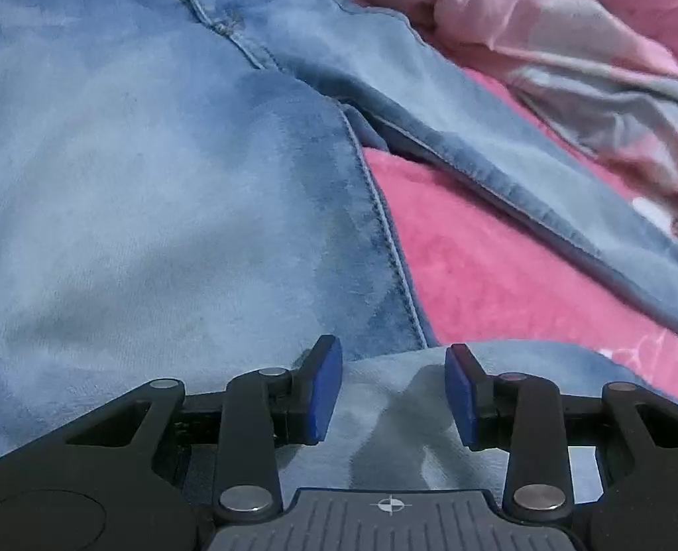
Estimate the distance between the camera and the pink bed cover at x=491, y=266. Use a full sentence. The pink bed cover at x=491, y=266 has a depth from the camera of 23.6 cm.
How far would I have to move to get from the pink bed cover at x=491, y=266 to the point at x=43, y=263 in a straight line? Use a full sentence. A string stretched from the pink bed cover at x=491, y=266 to the point at x=43, y=263 would measure 19.3 cm.
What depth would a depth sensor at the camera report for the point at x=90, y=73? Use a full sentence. Seen from the camera, the point at x=90, y=73 lies at a depth of 17.7 cm.
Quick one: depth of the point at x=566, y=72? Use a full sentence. From the lens, the point at x=566, y=72 is about 42.5 cm away.
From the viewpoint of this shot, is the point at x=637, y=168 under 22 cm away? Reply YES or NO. NO.
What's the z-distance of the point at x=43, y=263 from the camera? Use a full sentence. From the lens, the point at x=43, y=263 is about 12.8 cm away.
